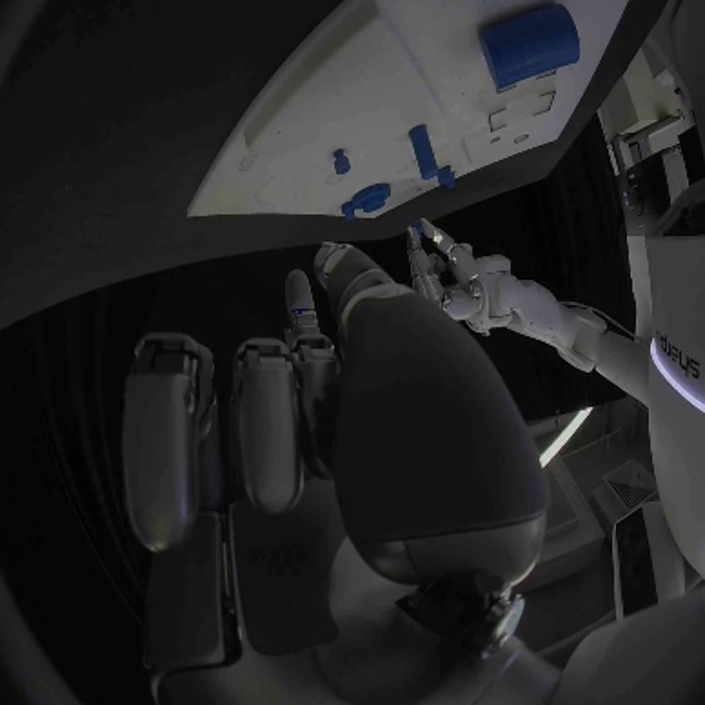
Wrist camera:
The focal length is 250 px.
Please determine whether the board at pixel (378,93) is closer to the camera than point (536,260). yes
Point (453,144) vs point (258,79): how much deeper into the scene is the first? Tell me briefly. By about 13.7 centimeters.
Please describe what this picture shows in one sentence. In a dimly lit scene, a robotic hand with extended fingers fills the foreground, while a second robotic arm and hand appear near a white surface holding several blue objects.
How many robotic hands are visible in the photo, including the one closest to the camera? Two robotic hands
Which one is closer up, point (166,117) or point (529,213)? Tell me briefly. Looks like point (166,117).
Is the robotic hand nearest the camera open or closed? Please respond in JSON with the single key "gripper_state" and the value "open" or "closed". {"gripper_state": "open"}
